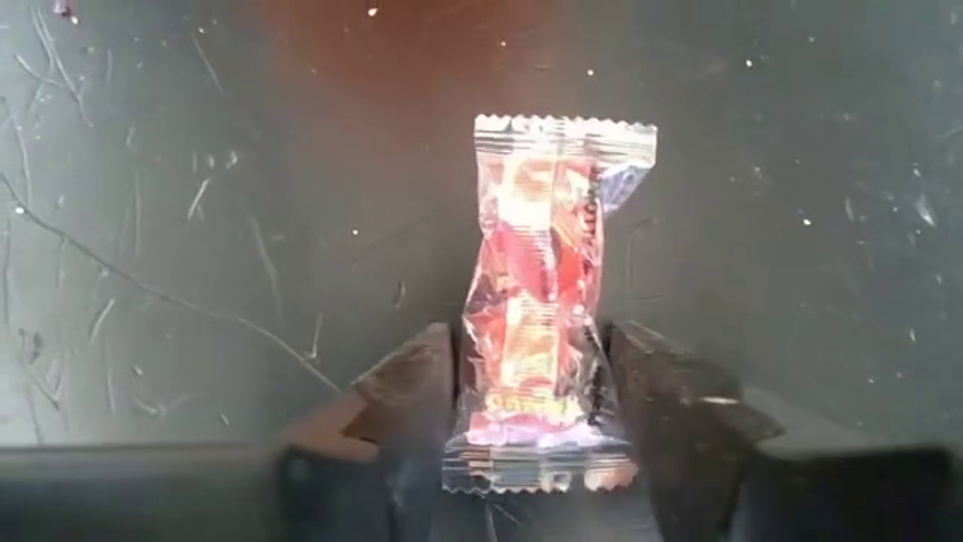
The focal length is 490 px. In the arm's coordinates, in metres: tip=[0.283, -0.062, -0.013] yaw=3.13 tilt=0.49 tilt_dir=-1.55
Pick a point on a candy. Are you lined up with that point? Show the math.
Candy: at (545, 301)
Where the gripper would land: (528, 351)
Gap right in the picture ~ 0.004 m
Gap up in the picture ~ 0.010 m
Picture right, in the arm's axes = (cos(yaw), sin(yaw)) = (cos(3.13), sin(3.13)) = (-1.000, 0.012)
Picture up, in the arm's axes = (-sin(yaw), cos(yaw)) = (-0.012, -1.000)
Move = gap right * picture right + gap up * picture up = 0.004 * (-1.000, 0.012) + 0.010 * (-0.012, -1.000) = (-0.004, -0.010) m
Target = tip + move = (0.283, -0.062) + (-0.004, -0.010) = (0.279, -0.072) m
Length of the move = sqrt((-0.004)**2 + (-0.010)**2) = 0.011 m
Lined up (within 0.02 m)? 0.011 < 0.02, so yes
